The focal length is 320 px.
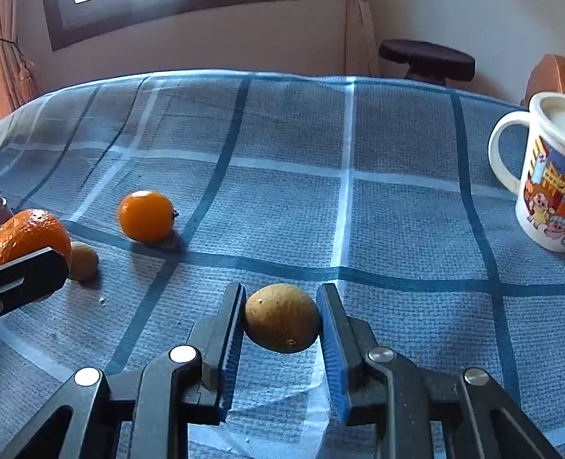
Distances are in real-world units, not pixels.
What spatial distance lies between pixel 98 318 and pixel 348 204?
183 mm

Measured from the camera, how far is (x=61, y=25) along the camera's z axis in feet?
2.487

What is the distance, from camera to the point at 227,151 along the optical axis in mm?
272

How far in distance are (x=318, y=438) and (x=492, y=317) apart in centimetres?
11.8

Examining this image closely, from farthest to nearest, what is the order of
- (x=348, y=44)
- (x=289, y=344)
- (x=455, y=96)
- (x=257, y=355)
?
(x=348, y=44) → (x=455, y=96) → (x=257, y=355) → (x=289, y=344)

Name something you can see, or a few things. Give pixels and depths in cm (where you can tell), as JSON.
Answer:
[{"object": "lidded white cartoon mug", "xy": [563, 173]}, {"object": "small round brown fruit", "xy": [283, 318], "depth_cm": 10.2}]

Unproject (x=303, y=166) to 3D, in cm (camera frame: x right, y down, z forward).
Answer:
(1.7, -5.1, 26.0)

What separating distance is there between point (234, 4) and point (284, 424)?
162.6 centimetres

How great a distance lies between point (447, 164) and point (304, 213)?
0.134 m

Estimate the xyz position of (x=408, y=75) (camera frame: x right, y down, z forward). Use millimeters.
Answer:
(753, -898, 1639)

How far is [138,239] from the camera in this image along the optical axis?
0.205 m

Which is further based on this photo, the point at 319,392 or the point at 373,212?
the point at 373,212

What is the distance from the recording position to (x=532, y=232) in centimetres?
19.3

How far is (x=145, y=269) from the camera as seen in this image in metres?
0.193

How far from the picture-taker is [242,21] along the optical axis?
4.372 ft

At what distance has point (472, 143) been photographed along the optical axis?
0.242 m

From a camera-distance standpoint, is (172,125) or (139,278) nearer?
(139,278)

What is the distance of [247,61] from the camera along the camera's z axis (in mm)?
1486
